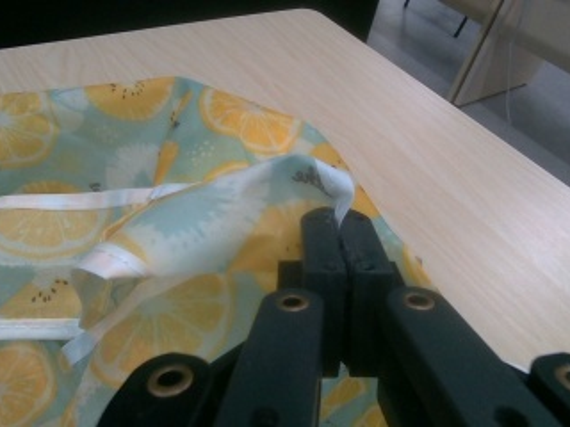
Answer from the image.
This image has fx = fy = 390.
Query: Given point (31, 63) and the cloth at (32, 221), return the one farther from the camera.
Result: point (31, 63)
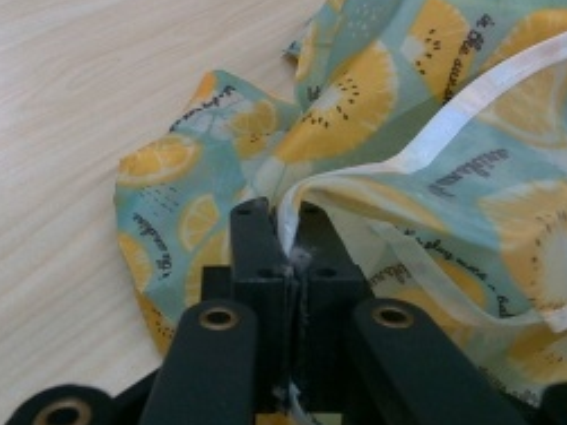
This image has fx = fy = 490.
Query: Given point (362, 243) and point (369, 335), return the one farther from the camera.
Result: point (362, 243)
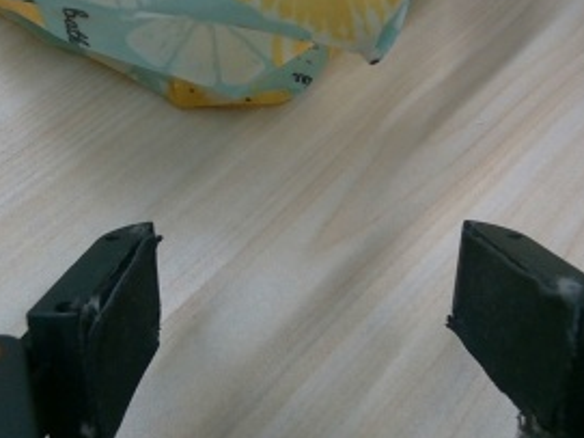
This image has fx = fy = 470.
Query: Given point (235, 169) and point (360, 367), return the one farther from the camera.
Result: point (235, 169)
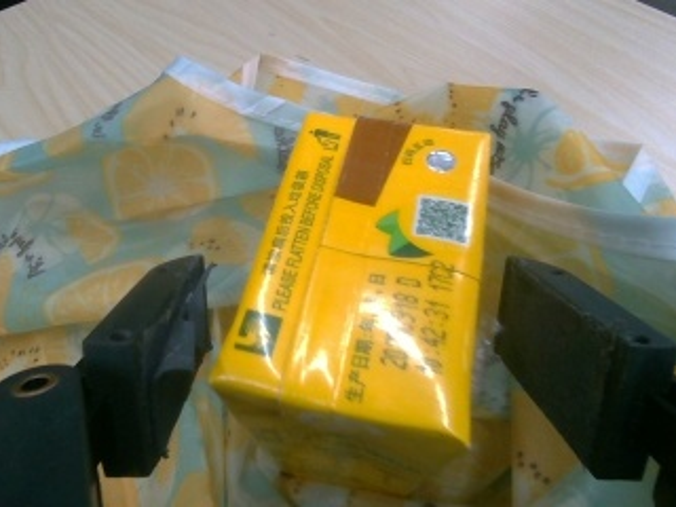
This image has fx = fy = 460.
Query: Given point (391, 138) and point (636, 398), return the one farther from the camera.
Result: point (391, 138)
